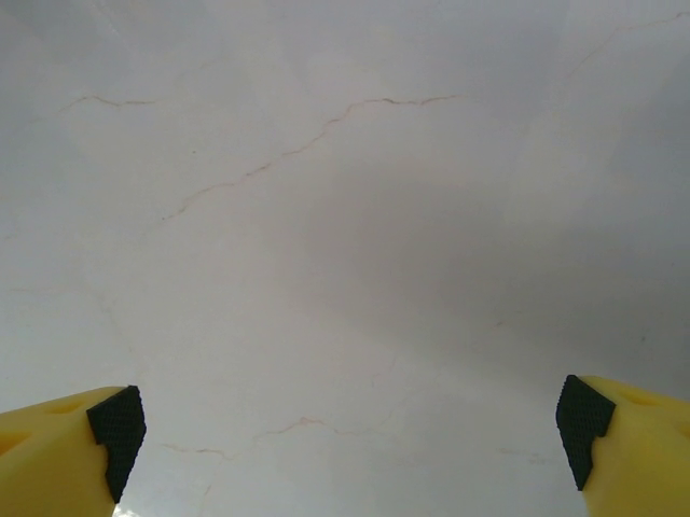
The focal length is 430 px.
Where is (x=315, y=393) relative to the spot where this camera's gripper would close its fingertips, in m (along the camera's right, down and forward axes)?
(-0.016, 0.040, 0.136)

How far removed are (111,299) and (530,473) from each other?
0.264 metres

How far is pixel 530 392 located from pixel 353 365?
0.091 m

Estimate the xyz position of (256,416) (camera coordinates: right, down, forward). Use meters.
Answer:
(-0.048, 0.087, 0.232)

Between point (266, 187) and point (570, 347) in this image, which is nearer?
point (570, 347)

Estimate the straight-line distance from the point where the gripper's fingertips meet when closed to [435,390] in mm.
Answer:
137

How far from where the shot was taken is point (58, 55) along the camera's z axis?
1.239 feet

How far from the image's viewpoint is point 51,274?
294mm

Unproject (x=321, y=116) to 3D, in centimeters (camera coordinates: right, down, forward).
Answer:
(-1.5, -9.8, 29.4)

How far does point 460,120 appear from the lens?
27.1 centimetres

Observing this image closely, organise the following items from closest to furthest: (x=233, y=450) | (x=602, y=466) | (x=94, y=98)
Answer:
(x=602, y=466) → (x=233, y=450) → (x=94, y=98)

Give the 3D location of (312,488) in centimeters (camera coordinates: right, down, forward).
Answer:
(-1.6, 11.7, 21.3)

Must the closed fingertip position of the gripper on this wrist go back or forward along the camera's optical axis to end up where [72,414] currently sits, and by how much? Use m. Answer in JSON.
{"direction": "back", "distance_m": 0.018}

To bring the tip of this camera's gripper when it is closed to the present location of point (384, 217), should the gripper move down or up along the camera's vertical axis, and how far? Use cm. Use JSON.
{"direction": "up", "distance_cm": 5.9}

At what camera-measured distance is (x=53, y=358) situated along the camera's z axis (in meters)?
0.270

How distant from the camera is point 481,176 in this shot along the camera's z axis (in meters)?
0.255

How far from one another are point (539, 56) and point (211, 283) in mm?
259

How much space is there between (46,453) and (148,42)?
1.257 ft

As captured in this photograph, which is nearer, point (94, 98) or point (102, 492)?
point (102, 492)

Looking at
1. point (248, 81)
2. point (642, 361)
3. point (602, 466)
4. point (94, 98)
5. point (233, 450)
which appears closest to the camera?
point (602, 466)

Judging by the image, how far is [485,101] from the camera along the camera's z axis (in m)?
0.272

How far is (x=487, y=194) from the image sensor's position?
250mm

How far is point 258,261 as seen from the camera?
0.265 meters

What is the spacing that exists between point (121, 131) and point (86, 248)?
0.320ft

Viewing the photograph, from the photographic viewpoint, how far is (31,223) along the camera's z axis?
31.4 centimetres

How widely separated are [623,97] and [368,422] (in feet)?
0.798

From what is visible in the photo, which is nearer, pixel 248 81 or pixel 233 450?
pixel 233 450
